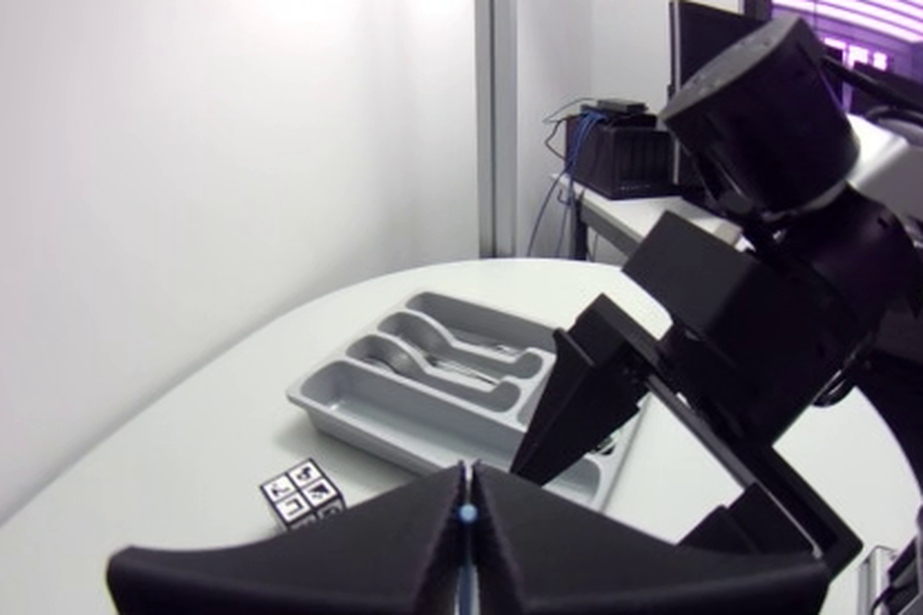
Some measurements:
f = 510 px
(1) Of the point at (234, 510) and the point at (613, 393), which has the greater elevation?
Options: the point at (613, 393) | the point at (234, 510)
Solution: the point at (613, 393)
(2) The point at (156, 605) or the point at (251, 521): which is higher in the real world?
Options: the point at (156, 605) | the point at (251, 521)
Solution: the point at (156, 605)
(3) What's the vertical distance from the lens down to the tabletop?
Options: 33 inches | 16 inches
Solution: 16 inches
